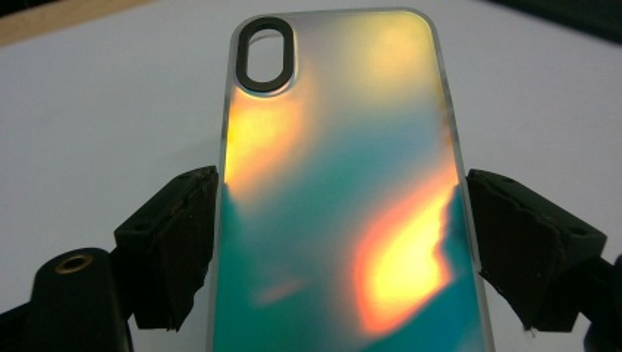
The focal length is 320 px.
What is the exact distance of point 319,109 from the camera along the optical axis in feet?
0.288

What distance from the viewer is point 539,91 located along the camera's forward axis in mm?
206

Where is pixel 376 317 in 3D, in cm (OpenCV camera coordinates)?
(1.5, 3.3, 7.3)

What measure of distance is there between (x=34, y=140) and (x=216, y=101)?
120 millimetres

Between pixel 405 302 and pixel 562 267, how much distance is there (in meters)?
0.032

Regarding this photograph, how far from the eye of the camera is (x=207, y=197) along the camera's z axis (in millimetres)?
81

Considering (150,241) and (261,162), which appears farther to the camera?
(261,162)

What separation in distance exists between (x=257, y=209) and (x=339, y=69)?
4.6 centimetres

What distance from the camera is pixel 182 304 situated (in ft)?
0.240

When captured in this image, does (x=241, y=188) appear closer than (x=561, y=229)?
No

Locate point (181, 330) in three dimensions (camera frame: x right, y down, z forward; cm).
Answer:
(-5.6, 6.7, 13.7)

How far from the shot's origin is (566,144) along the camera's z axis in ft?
0.604

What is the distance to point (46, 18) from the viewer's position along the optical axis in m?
0.309

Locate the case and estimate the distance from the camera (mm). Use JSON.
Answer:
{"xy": [345, 192], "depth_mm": 81}

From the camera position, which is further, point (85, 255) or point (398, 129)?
point (398, 129)

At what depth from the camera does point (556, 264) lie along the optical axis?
6.2cm

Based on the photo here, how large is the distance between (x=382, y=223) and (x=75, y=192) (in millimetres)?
186

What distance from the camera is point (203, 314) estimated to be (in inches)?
5.46
